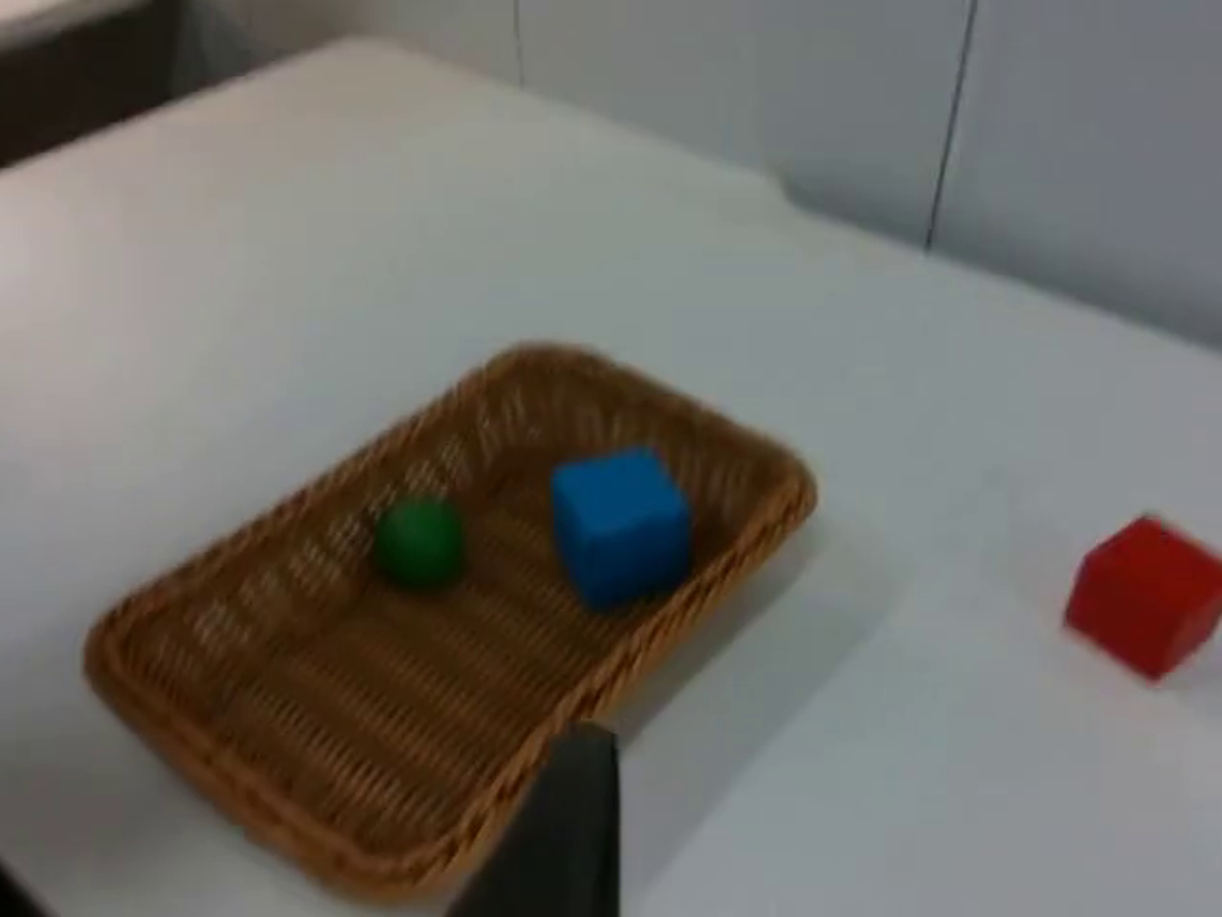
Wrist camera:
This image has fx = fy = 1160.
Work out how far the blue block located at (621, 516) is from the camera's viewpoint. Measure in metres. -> 0.517 metres.
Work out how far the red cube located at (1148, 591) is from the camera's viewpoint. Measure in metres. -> 0.506 metres.
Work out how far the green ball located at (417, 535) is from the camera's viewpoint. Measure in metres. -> 0.538 metres.
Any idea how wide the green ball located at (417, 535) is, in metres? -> It's about 0.040 metres across.
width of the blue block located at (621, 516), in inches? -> Looks like 2.5 inches.
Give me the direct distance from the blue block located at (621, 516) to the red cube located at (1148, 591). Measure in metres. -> approx 0.229 metres
